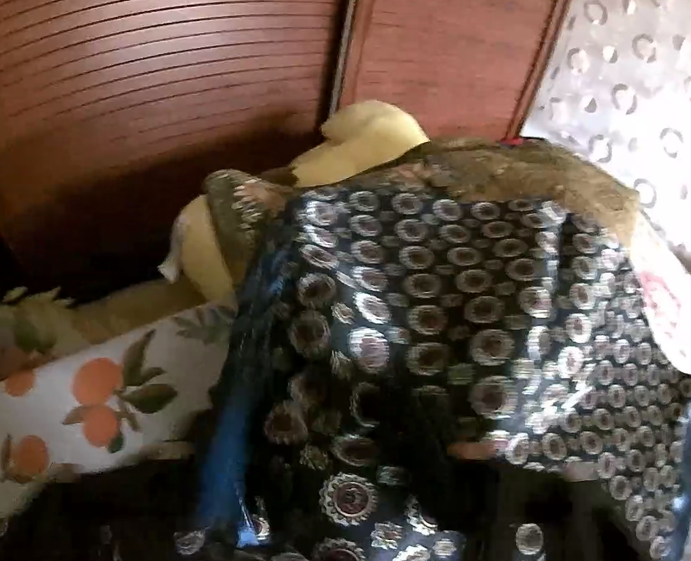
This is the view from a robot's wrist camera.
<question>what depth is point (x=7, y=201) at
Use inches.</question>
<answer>Point (x=7, y=201) sits about 15.5 inches away.</answer>
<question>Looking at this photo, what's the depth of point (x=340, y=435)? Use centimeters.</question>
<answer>Around 10.2 centimeters.</answer>
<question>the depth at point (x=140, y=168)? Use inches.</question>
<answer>The camera is 20.7 inches from point (x=140, y=168).</answer>
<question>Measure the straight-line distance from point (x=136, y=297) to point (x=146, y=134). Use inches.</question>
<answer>The distance is about 11.6 inches.</answer>
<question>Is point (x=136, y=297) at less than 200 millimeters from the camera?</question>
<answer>No.</answer>
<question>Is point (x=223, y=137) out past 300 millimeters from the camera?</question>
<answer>Yes.</answer>
